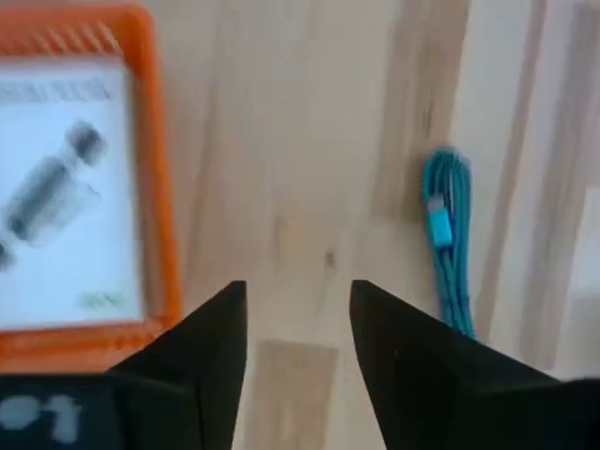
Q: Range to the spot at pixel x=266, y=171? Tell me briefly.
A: Close to 0.230 m.
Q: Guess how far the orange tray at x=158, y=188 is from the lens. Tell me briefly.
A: It's roughly 0.191 m from the lens.
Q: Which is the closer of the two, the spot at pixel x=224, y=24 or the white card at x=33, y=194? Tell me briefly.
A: The white card at x=33, y=194, by the look of it.
